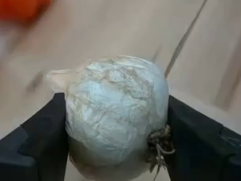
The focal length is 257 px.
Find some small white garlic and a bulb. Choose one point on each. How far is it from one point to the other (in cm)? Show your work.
Small white garlic: at (112, 109), depth ≈ 8.1 cm
Bulb: at (73, 121), depth ≈ 8.4 cm
Gap in the image plane ≈ 1.3 cm
Depth gap = 8.4 − 8.1 = 0.3 cm
Total distance = √(gap in the image plane² + depth gap²) = √(1.3² + 0.3²) = 1.3 cm
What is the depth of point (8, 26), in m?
0.23
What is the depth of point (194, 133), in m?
0.07
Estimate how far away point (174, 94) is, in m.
0.17
